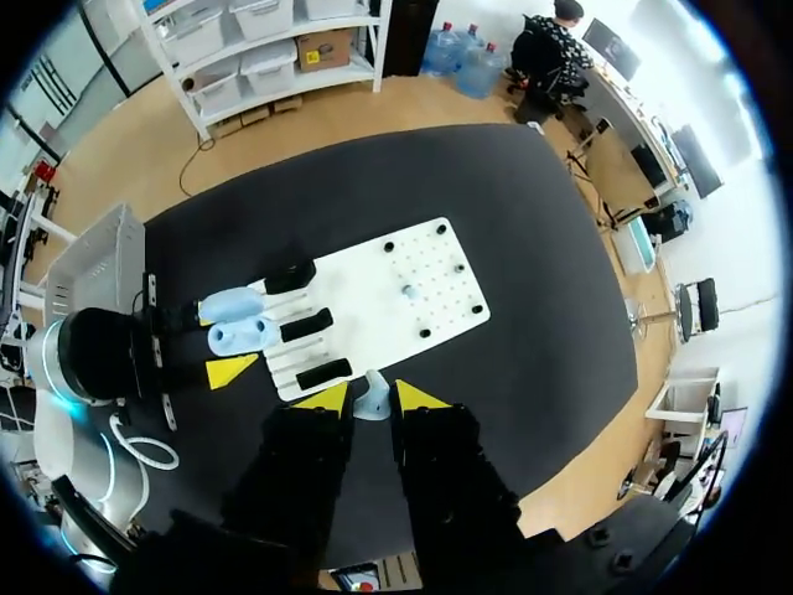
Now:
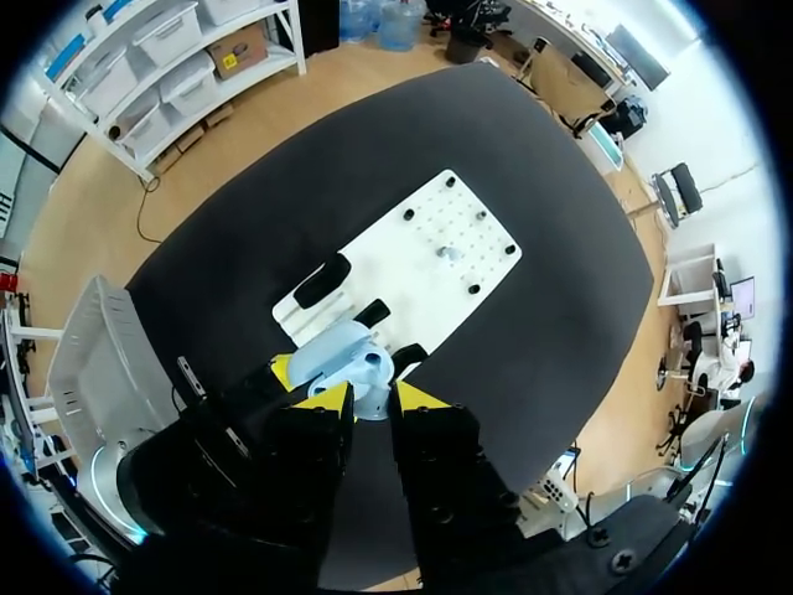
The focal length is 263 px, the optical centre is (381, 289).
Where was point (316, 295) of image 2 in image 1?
[281, 288]
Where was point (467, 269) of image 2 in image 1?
[426, 313]
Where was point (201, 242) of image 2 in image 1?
[215, 211]
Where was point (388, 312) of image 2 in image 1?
[331, 322]
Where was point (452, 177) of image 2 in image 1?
[444, 226]
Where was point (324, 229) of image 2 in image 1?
[314, 236]
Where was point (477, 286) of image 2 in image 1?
[429, 332]
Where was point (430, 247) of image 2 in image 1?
[398, 282]
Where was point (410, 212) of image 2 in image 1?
[390, 245]
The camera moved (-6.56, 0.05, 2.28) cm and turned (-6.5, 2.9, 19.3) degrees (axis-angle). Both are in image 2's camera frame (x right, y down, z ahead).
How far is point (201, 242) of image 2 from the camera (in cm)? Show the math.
In image 1: (215, 211)
Lens distortion: too large to triangulate
Depth ≈ 28.8 cm
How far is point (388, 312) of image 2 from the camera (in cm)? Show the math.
In image 1: (331, 322)
Lens distortion: small
With the camera's turn undone = (331, 322) rotated by (6.5, -2.9, -19.3) degrees = (327, 310)
Disparity in x = 327 - 388 = -61 px
Pixels from centre = 327 - 381 = -54 px
Depth = (focal length × move right - pixels from centre × move ahead) / disparity = (263 × (-6.56) - (-54) × 2.28) / (-61) = (-1725.28 - (-123.12)) / (-61) = -1602.16 / (-61) = 26.3 cm
